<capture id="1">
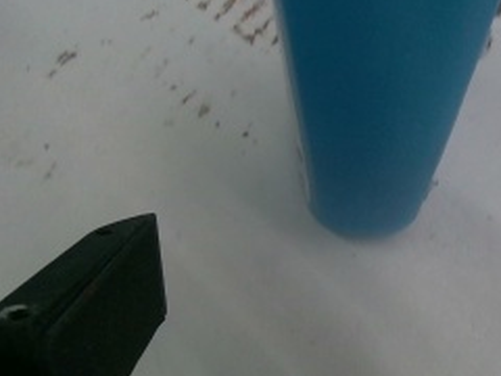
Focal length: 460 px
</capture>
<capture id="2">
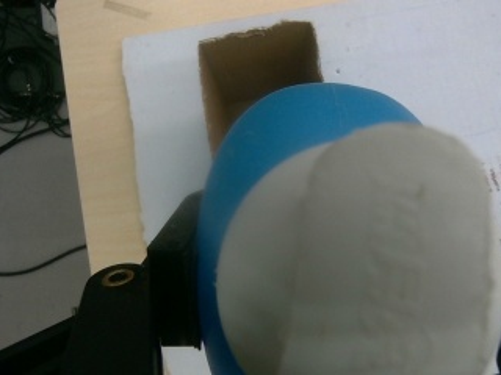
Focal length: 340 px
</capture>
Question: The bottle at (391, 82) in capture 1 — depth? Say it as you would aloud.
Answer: Eight centimetres.

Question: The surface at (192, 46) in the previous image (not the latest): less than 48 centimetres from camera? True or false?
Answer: True.

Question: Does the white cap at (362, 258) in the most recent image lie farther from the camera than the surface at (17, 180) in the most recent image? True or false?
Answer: False.

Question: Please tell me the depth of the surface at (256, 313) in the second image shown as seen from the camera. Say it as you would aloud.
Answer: Six centimetres.

